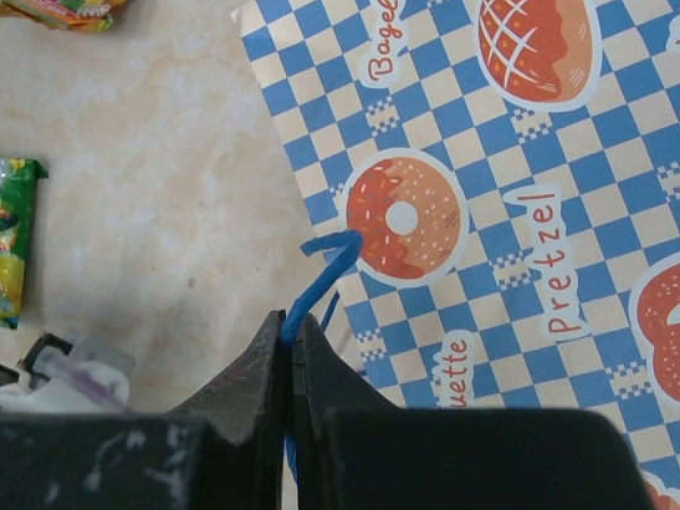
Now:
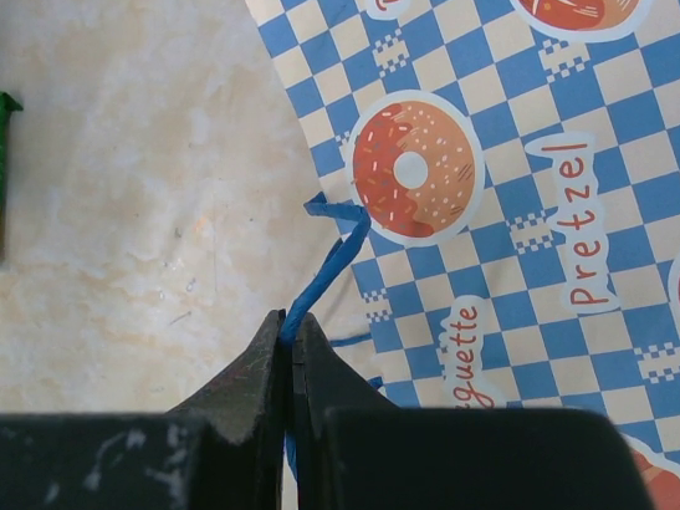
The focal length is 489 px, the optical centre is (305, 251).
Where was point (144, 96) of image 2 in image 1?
[159, 161]
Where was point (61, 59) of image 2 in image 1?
[83, 130]
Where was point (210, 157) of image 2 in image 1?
[219, 214]
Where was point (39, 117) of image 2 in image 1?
[62, 182]
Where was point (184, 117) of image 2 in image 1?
[195, 179]
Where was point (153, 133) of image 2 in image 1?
[167, 194]
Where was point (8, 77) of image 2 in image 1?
[34, 147]
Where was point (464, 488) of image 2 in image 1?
on the gripper
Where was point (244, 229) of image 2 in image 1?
[251, 278]
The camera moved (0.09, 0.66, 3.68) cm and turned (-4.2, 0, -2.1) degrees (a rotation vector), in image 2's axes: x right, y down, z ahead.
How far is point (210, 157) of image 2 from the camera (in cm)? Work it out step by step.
Match in image 1: (219, 214)
Lens distortion: small
Without the rotation = (219, 214) rotated by (4.2, 0, 2.1) degrees = (220, 175)
Disparity in y = 175 - 157 = 18 px
Pixels from centre = 175 - 251 = -76 px
Depth = (focal length · move down - pixels from centre · move ahead) / disparity = (489 · 0.66 - (-76) · 3.68) / 18 = (322.74 - (-279.68)) / 18 = 602.42 / 18 = 33.5 cm
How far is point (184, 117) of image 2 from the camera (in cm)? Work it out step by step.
Match in image 1: (195, 179)
Lens distortion: small
Without the rotation = (195, 179) rotated by (4.2, 0, 2.1) degrees = (197, 138)
Disparity in y = 138 - 117 = 21 px
Pixels from centre = 138 - 251 = -113 px
Depth = (focal length · move down - pixels from centre · move ahead) / disparity = (489 · 0.66 - (-113) · 3.68) / 21 = (322.74 - (-415.84)) / 21 = 738.58 / 21 = 35.2 cm
